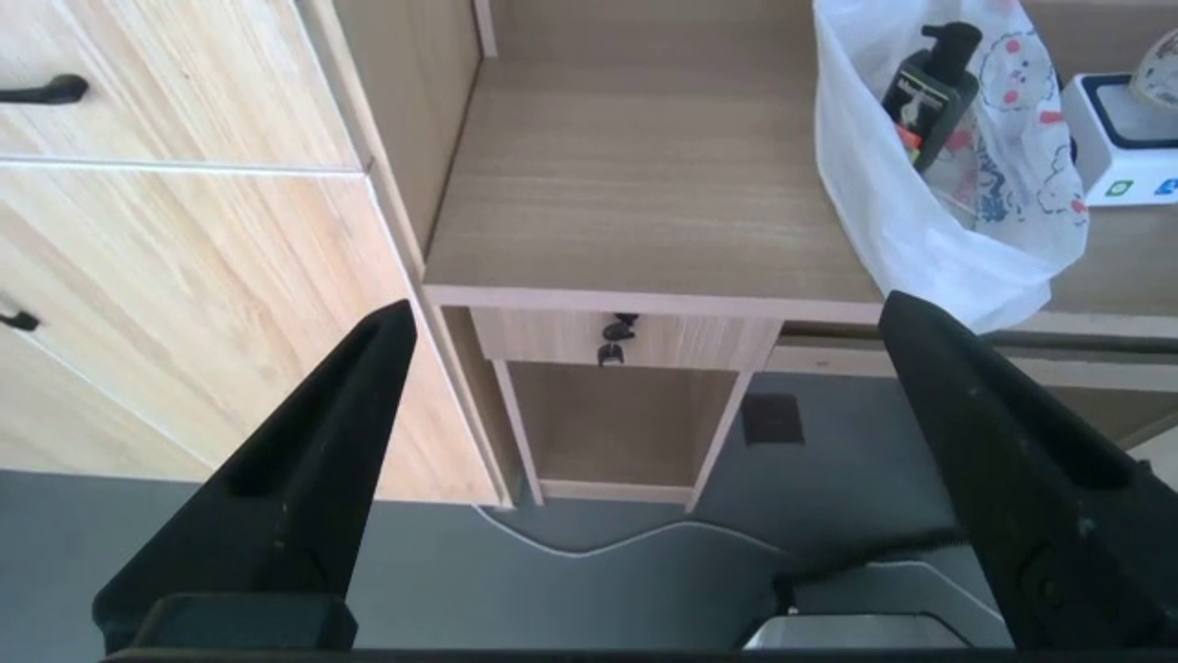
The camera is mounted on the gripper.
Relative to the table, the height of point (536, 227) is 0 millimeters.
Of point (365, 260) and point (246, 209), point (365, 260) is lower.
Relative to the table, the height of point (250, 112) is 155 millimeters.
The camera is 401 millimeters above the table.
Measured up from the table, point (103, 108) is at 153 millimeters.
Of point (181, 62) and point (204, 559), point (181, 62) is lower.
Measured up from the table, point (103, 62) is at 186 millimeters.
